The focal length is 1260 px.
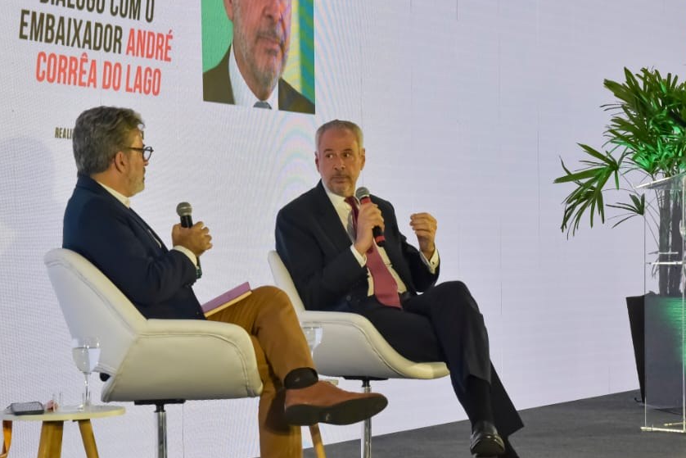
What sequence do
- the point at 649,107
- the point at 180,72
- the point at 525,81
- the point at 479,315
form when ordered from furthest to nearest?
the point at 525,81 > the point at 649,107 > the point at 180,72 > the point at 479,315

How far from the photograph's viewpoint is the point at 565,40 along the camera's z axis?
23.1ft

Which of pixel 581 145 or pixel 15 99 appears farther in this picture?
pixel 581 145

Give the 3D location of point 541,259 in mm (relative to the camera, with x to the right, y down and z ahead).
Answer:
(1064, 162, 6752)

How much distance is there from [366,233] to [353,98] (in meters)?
1.70

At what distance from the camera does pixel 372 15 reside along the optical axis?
566 cm

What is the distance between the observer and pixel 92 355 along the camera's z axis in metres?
3.09

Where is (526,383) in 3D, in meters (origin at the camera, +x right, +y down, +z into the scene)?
(0.96, 0.81, 6.59)

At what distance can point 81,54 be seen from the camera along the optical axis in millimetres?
4302

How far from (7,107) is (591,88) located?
407 centimetres

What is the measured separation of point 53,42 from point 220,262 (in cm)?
108

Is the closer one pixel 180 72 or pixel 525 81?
pixel 180 72

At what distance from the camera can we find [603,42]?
7.38 m

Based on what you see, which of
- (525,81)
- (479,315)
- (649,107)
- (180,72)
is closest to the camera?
(479,315)

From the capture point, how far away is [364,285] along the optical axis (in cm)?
407

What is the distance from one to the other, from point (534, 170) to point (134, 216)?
3686 mm

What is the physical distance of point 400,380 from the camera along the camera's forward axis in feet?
19.0

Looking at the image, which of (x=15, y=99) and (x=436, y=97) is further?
(x=436, y=97)

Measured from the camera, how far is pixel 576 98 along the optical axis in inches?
280

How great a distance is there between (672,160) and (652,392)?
40.6 inches

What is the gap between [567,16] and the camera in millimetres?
7047

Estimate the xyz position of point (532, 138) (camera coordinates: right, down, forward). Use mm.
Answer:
(1009, -483, 6724)

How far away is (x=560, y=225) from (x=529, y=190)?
1.25ft
